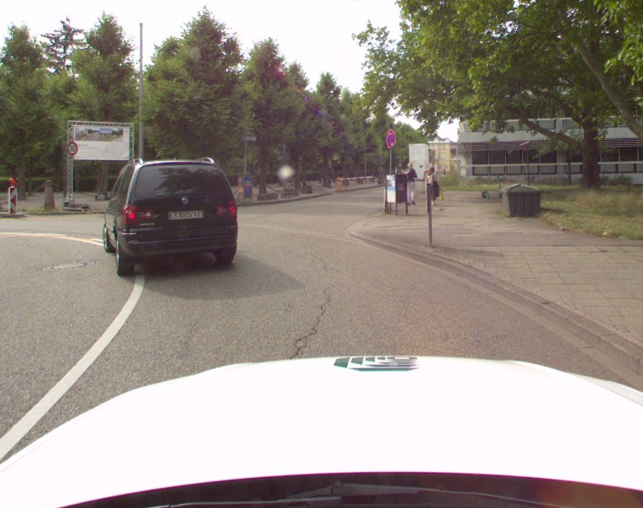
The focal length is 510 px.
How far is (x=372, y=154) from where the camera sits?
216 feet

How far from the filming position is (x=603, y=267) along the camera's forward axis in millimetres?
6394

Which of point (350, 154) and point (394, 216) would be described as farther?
point (350, 154)

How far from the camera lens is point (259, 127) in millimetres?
32609

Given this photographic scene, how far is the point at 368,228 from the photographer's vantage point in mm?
12679

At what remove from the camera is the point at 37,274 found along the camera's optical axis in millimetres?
8681

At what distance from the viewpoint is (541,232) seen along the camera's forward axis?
9880mm

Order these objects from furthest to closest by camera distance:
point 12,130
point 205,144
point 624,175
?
point 624,175 → point 12,130 → point 205,144

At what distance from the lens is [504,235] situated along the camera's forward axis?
9.58 meters

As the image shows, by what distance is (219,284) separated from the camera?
727 cm

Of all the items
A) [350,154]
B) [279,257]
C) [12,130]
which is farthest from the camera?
[350,154]

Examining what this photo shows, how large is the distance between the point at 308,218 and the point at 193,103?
1050 cm

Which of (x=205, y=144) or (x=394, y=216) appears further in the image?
(x=205, y=144)

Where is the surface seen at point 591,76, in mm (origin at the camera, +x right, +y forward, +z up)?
(12454, 21385, 7930)

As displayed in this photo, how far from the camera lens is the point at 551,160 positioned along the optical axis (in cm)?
4014

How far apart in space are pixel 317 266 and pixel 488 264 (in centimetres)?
258

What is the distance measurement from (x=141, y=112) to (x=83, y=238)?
1301cm

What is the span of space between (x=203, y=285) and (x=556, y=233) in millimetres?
6714

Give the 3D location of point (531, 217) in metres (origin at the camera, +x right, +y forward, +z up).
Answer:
(5.61, 13.15, 0.93)

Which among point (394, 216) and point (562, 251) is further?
point (394, 216)

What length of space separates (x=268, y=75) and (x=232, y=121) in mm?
7933

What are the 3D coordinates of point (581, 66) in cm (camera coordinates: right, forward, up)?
(1175, 2093, 825)

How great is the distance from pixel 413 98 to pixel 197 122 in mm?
12222
